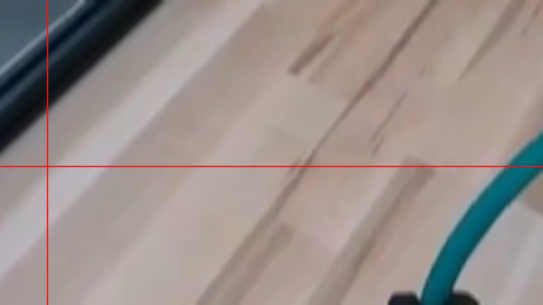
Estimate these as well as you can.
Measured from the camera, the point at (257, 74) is 0.373 meters away.
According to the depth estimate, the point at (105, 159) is 0.347 meters from the camera.
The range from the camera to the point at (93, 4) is 0.384 meters.
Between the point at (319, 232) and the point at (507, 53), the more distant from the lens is the point at (507, 53).
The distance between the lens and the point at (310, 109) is 0.355 meters.
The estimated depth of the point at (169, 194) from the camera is 0.331 meters.
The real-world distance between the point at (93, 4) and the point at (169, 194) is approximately 0.127 meters.
